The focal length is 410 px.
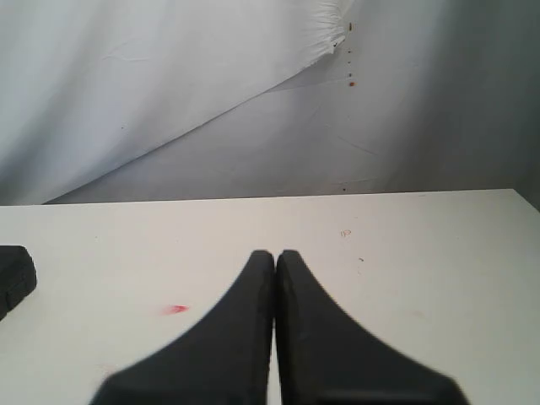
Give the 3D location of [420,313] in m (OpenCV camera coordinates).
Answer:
(0.156, 0.132, 0.431)

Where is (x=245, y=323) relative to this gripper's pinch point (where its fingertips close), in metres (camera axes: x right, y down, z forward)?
(-0.006, -0.008, -0.044)

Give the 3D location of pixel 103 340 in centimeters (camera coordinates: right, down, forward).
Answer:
(-16.7, 15.6, 42.2)

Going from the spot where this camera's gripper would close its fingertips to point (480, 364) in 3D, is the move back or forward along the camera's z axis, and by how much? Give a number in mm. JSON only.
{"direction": "forward", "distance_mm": 250}

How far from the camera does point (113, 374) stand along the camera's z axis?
1.252ft

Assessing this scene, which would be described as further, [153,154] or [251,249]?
[153,154]

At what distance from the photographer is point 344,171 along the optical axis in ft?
3.170

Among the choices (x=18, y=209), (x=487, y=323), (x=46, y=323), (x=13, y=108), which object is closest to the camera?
(x=487, y=323)

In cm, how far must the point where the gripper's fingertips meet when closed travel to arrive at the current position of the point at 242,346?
5.4

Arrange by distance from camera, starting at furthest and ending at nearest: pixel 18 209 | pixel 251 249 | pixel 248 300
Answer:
pixel 18 209 → pixel 251 249 → pixel 248 300

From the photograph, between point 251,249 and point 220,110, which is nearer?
point 251,249

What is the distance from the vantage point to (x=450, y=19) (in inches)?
31.75

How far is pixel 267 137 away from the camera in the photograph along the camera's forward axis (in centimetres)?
94.2

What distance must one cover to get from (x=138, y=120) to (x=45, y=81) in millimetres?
203

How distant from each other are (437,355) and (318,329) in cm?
36.2

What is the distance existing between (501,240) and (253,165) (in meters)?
0.558

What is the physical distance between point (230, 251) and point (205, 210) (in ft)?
0.450

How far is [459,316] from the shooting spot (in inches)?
16.73

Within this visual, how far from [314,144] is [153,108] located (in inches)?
14.37

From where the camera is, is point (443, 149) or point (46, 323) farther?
point (443, 149)

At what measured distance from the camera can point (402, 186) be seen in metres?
0.969

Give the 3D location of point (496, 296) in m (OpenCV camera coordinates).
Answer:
(0.244, 0.119, 0.450)

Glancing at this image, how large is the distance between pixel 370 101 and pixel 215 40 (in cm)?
34.7

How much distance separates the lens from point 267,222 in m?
0.627

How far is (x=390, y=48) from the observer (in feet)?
2.755

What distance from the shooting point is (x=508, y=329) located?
0.406 meters

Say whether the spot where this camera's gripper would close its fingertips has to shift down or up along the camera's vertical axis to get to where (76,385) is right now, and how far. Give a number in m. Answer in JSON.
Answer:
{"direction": "down", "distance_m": 0.144}
